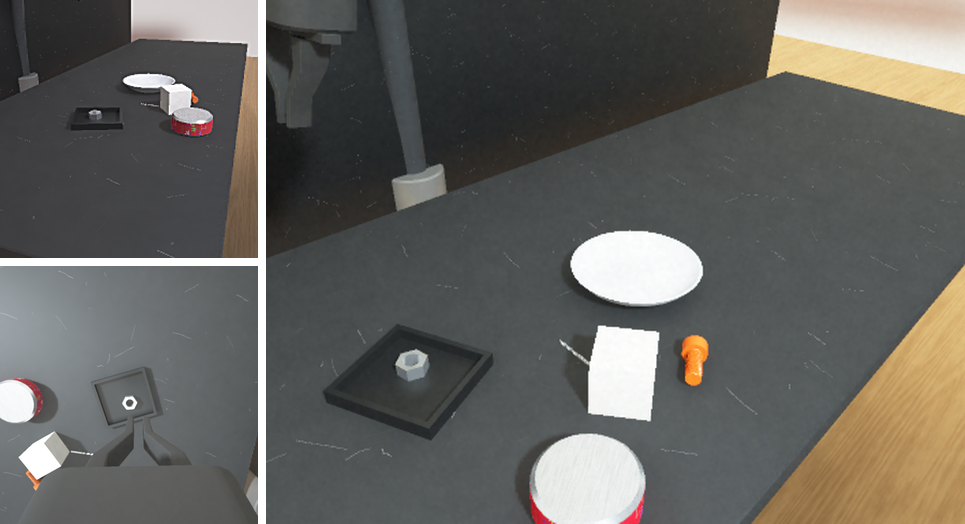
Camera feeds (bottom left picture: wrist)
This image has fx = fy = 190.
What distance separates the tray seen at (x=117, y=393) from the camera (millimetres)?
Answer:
Around 404 mm.
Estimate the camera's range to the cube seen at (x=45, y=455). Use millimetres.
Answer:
Depth: 379 mm.
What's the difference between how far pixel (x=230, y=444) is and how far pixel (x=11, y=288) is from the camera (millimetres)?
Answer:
63 mm farther.
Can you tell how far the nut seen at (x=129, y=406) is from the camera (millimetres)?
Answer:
It's roughly 401 mm from the lens.
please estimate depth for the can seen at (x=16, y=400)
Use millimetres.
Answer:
Somewhere near 377 mm.
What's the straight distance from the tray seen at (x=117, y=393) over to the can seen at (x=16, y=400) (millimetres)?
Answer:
Close to 187 mm.
